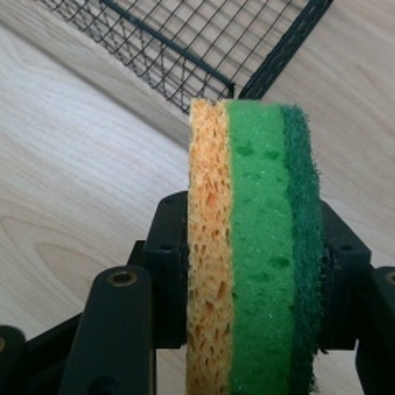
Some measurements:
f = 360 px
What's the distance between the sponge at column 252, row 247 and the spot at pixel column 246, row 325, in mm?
Approx. 15 millimeters
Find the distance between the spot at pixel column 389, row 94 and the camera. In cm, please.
Approx. 24.7 centimeters
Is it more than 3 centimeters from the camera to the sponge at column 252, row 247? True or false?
True
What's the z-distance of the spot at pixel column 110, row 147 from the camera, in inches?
Approx. 9.3 inches
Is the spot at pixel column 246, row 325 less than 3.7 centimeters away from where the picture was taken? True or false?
False
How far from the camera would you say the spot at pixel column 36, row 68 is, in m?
Approx. 0.245 meters
